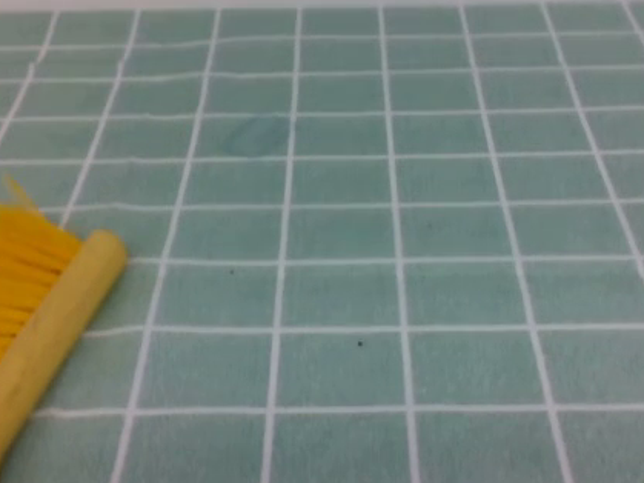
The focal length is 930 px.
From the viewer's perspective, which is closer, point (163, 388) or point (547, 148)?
point (163, 388)

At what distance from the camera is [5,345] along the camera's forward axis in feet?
1.086

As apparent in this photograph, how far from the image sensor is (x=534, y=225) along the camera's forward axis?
399mm

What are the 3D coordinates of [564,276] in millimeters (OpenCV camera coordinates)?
(98, 14, 373)

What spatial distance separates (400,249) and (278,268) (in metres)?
0.051

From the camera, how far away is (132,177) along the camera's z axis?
43.9 cm

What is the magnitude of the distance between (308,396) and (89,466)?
77 millimetres

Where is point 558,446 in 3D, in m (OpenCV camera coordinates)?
(0.079, 0.068, 0.306)

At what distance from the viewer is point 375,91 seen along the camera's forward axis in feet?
1.623

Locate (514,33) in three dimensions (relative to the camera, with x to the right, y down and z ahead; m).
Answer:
(0.110, -0.119, 0.540)

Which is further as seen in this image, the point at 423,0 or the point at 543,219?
the point at 423,0

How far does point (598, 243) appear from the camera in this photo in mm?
389

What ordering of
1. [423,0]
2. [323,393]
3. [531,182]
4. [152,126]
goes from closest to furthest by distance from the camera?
1. [323,393]
2. [531,182]
3. [152,126]
4. [423,0]

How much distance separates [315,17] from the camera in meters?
0.564

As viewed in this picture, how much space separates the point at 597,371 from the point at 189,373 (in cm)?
14.7

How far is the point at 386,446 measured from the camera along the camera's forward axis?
30.8 centimetres

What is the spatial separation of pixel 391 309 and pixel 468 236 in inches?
2.25

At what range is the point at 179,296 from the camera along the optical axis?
370 millimetres

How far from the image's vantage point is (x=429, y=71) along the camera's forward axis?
509mm

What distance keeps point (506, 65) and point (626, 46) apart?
0.071m

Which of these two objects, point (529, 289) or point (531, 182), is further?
point (531, 182)

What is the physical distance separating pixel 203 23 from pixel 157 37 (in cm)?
3.0

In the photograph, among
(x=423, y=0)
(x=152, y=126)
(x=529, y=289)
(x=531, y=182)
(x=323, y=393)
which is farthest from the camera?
(x=423, y=0)
